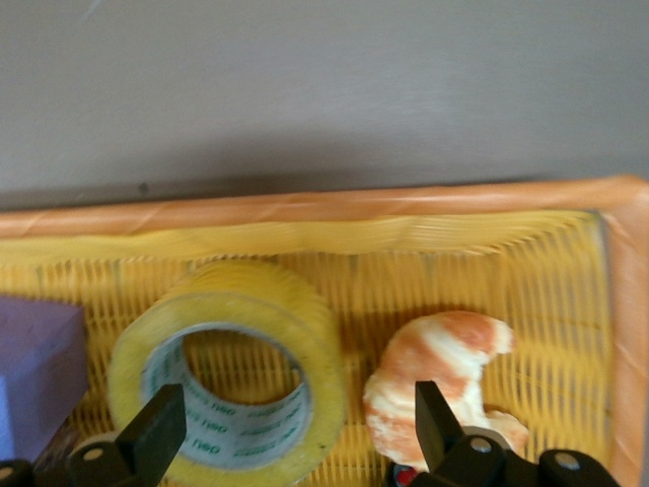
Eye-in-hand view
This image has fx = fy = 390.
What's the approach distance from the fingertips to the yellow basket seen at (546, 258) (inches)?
1.0 inches more.
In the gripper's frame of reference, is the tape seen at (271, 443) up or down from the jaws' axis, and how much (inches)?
The gripper's vertical error to the tape seen at (271, 443), expressed in its own frame, is 2.0 inches down.
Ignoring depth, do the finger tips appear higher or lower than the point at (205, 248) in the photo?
The finger tips are lower in the photo.
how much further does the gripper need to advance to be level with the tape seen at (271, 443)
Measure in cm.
3.8 centimeters forward.
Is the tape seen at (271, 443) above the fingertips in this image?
No.
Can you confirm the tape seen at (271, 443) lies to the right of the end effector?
No
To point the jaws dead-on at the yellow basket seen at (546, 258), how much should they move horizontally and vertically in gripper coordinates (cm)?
It's 11.5 centimeters right and 5.1 centimeters up in the gripper's frame.
